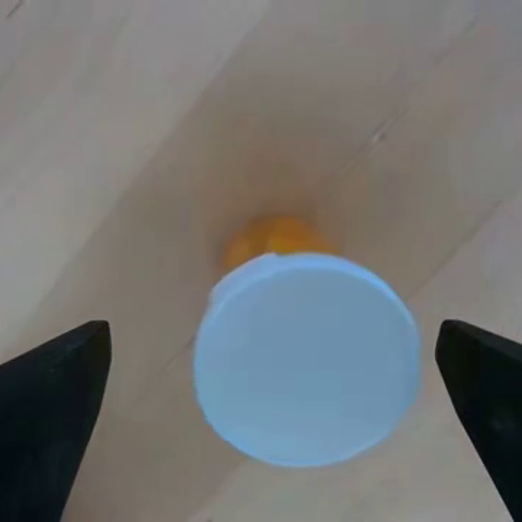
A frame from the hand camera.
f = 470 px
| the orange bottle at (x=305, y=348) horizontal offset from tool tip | 0.005 m right. |
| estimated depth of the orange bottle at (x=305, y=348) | 0.090 m. |
